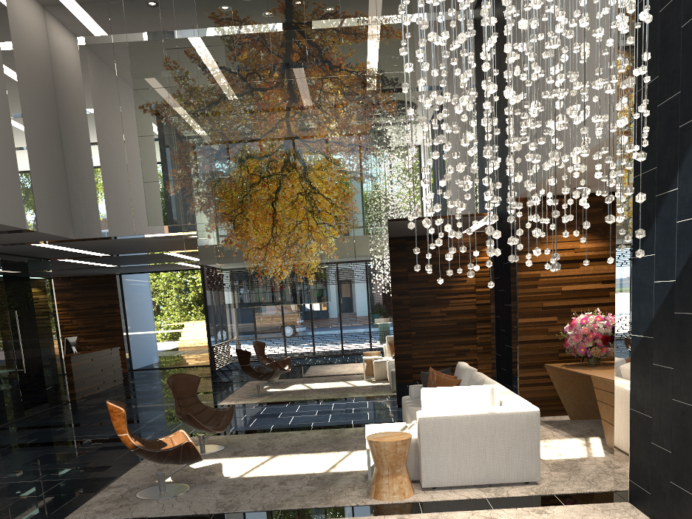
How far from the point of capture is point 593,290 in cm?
820

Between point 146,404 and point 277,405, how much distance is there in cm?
331

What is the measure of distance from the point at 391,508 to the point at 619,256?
263 cm

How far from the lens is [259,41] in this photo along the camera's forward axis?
893 centimetres

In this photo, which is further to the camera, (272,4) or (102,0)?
(102,0)

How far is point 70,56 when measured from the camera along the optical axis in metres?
9.92

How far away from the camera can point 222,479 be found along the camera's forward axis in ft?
19.7

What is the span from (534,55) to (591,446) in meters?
4.49

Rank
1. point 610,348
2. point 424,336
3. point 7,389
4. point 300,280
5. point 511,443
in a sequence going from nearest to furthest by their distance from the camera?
point 511,443 < point 610,348 < point 300,280 < point 7,389 < point 424,336

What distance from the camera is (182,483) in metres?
5.96

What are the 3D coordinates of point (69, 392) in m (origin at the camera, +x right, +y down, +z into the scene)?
(-5.67, 2.68, 12.88)

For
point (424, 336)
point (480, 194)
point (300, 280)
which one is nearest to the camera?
point (300, 280)

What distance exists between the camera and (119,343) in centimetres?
1848

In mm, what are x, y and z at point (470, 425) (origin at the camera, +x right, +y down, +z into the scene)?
(1057, 1380, 5226)

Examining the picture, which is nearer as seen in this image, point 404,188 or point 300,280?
point 300,280

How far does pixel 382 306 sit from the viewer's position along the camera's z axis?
961 centimetres

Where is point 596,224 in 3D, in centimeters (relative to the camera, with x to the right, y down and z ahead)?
(313, -42, 824)

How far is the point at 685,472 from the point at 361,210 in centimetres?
568

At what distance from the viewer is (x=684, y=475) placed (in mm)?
3804

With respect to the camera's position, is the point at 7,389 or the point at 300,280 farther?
the point at 7,389

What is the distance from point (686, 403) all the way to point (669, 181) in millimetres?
1405

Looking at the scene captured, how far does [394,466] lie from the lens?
16.7 ft

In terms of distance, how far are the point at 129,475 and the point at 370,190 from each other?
185 inches
